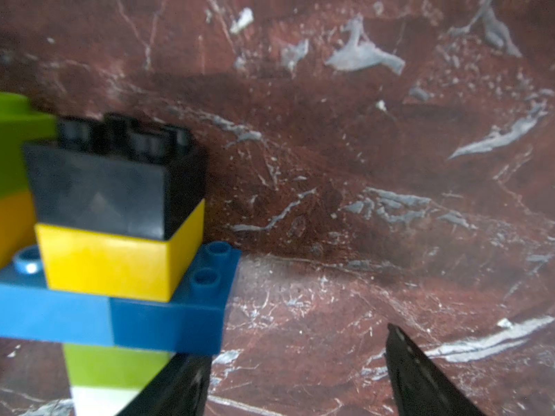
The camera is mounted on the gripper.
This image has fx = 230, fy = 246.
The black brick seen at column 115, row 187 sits 8.1 cm from the gripper's fingertips.
